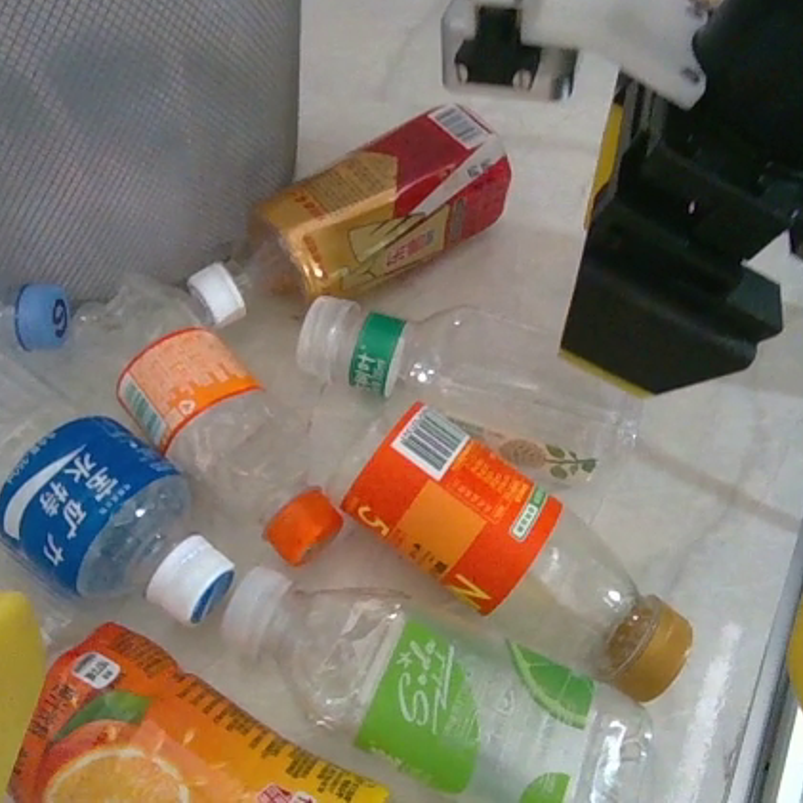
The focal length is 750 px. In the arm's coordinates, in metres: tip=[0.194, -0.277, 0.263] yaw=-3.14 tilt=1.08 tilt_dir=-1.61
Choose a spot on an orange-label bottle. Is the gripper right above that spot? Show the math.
Orange-label bottle: pixel (477, 517)
Going straight down, the gripper lands at: (365, 800)
Error right in the image: about 0.040 m
Error up in the image: about 0.092 m
Image right, in the arm's axes = (cos(yaw), sin(yaw)) = (cos(-3.14), sin(-3.14)) = (-1.000, -0.002)
Image up, in the arm's axes = (-sin(yaw), cos(yaw)) = (0.002, -1.000)
Move = error right * image right + error up * image up = 0.040 * (-1.000, -0.002) + 0.092 * (0.002, -1.000) = (-0.040, -0.092) m
Goal = tip + move = (0.194, -0.277) + (-0.040, -0.092) = (0.154, -0.369) m
Distance to move = sqrt((-0.040)^2 + (-0.092)^2) = 0.100 m
Lined up (within 0.02 m)? 0.100 >= 0.02, so no
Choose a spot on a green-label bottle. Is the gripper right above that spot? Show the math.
Green-label bottle: pixel (458, 699)
Going straight down, the gripper lands at: (365, 800)
Error right in the image: about 0.030 m
Error up in the image: about 0.027 m
Image right, in the arm's axes = (cos(yaw), sin(yaw)) = (cos(-3.14), sin(-3.14)) = (-1.000, -0.002)
Image up, in the arm's axes = (-sin(yaw), cos(yaw)) = (0.002, -1.000)
Move = error right * image right + error up * image up = 0.030 * (-1.000, -0.002) + 0.027 * (0.002, -1.000) = (-0.030, -0.027) m
Goal = tip + move = (0.194, -0.277) + (-0.030, -0.027) = (0.164, -0.304) m
Distance to move = sqrt((-0.030)^2 + (-0.027)^2) = 0.040 m
Lined up (within 0.02 m)? 0.040 >= 0.02, so no
